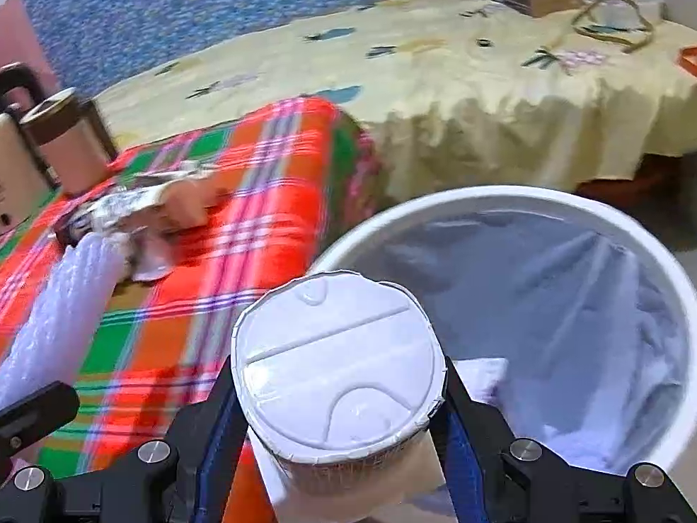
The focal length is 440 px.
> Judging from the image, how far is the white bin @ (690, 315) from the foil lid @ (337, 357)? [cm] Answer in a sentence.
The foil lid lies at a distance from the white bin of about 20.2 cm.
> 2.7 cm: is the foil lid wider than that?
yes
> Camera distance of the white bin? [cm] Answer in a sentence.
The white bin lies at roughly 17.0 cm from the camera.
> How far does the foil lid lie from the point of view of this shot? [cm] Answer in a sentence.
Along the camera's viewing axis, the foil lid is 9.4 cm out.
